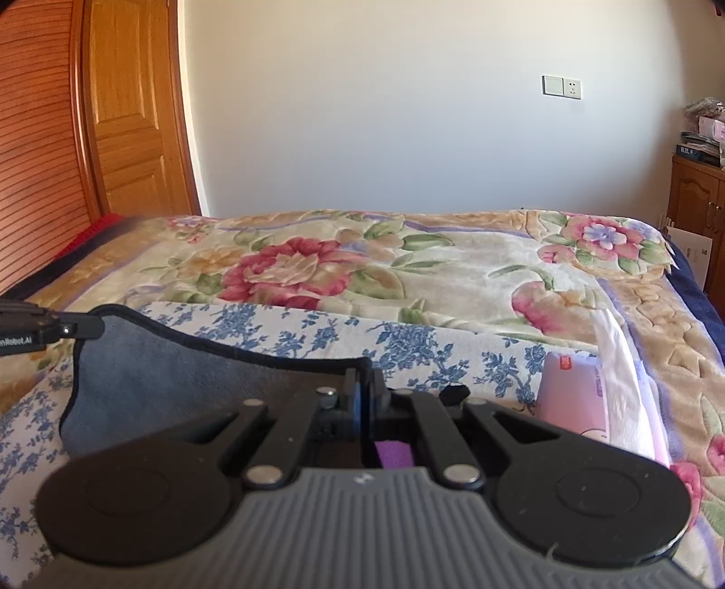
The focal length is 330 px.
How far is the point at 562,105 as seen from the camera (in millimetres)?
1016

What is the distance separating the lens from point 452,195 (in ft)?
4.500

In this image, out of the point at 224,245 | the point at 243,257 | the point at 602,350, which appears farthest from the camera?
the point at 224,245

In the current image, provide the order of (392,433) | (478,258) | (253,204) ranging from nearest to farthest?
(392,433), (478,258), (253,204)

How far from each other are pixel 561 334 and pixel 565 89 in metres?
1.224

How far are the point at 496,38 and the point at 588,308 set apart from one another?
1.229 m

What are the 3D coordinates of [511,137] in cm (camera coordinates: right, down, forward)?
(60.0, -65.1, 116.2)

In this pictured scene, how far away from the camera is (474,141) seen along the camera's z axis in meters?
1.227

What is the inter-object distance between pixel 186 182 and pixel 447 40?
59.73 inches

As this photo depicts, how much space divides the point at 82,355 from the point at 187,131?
72.35 inches

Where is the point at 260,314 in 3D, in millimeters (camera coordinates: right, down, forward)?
(-129, 22, 406)

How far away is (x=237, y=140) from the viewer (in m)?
1.540

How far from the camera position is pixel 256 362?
0.176m

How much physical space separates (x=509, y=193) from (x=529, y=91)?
1.491ft

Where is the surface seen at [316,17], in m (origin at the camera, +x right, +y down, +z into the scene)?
(-0.218, -1.264, 1.114)

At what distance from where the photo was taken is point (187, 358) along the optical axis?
0.598 feet

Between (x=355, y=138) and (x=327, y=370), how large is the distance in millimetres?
1420

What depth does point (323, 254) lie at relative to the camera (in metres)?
0.612

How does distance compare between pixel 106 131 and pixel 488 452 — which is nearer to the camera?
pixel 488 452

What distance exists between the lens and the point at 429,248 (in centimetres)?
59.5

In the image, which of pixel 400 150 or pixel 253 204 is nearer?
pixel 400 150

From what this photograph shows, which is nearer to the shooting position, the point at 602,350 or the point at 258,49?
the point at 602,350

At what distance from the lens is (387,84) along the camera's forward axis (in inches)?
47.73
